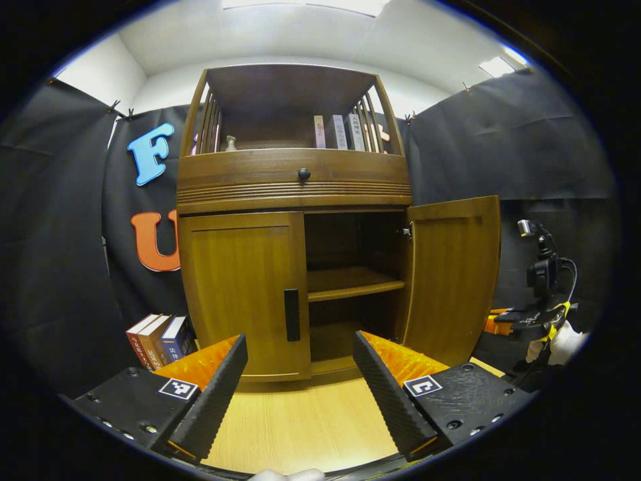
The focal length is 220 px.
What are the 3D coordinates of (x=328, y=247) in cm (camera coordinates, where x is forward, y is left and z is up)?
(79.7, -3.2, -3.0)

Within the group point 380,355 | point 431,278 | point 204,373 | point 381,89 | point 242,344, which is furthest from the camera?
point 381,89

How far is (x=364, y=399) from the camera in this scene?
16.57 inches

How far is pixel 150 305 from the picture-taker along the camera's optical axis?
693mm

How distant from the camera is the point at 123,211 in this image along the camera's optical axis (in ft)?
2.090

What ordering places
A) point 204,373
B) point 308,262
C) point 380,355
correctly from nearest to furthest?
point 204,373 → point 380,355 → point 308,262

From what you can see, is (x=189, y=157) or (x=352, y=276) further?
(x=352, y=276)

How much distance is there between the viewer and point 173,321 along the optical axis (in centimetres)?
45.6

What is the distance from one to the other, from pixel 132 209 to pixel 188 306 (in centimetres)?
68.2

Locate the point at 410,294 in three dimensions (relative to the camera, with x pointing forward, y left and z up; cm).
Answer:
(49.2, -22.9, -15.2)

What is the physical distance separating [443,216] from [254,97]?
73.7 cm

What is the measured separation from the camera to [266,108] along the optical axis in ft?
2.168

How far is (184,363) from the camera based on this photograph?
0.084 m

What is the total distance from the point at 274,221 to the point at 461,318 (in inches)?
17.74

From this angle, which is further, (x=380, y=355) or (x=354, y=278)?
(x=354, y=278)

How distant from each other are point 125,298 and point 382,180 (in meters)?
1.142

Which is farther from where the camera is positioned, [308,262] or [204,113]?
[308,262]

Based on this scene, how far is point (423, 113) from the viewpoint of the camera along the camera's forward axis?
101.2cm

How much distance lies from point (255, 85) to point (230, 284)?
2.310 ft

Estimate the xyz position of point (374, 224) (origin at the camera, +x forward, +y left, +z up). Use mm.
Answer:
(672, -176, 60)

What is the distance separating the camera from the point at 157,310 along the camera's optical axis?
0.705 meters

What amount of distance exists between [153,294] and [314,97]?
3.704 feet

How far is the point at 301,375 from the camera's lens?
47.2 centimetres
